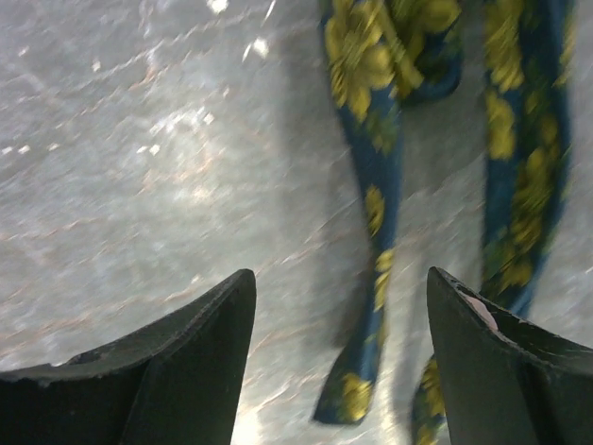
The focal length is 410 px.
hand lined up w/ the fabric located at [528, 46] to within 2 inches? True or false?
false
From the tips of the fingers, how far forward along the approach axis is the fabric located at [528, 46]? (Unit: inches)
4.3 inches
